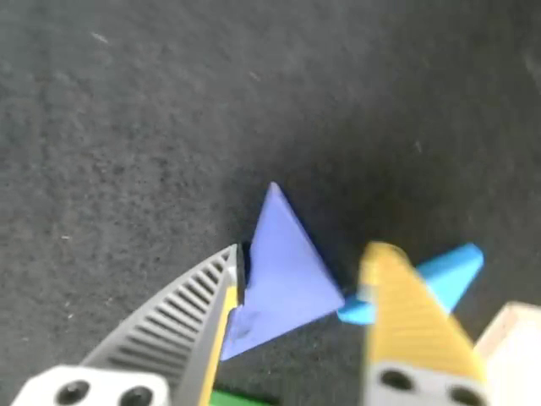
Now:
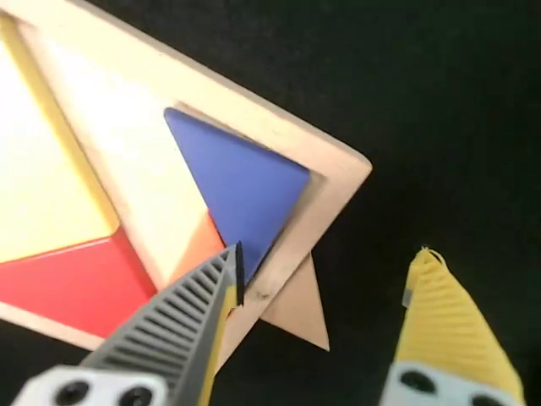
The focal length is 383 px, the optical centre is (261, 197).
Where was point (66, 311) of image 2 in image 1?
out of view
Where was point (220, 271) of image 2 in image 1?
on the gripper
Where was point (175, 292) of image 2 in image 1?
on the gripper
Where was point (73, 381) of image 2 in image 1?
on the gripper
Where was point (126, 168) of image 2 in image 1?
out of view
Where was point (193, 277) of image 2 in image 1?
on the gripper
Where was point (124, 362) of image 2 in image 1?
on the gripper
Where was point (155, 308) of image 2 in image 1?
on the gripper
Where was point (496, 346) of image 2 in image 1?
on the gripper
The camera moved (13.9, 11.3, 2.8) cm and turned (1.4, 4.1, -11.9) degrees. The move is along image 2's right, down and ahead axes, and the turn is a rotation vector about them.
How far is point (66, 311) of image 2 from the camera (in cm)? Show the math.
In image 1: out of view, so can't triangulate
Estimated depth ≈ 14.7 cm
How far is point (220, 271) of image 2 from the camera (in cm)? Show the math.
In image 1: it moves with the camera, so can't triangulate
Estimated depth ≈ 11.8 cm
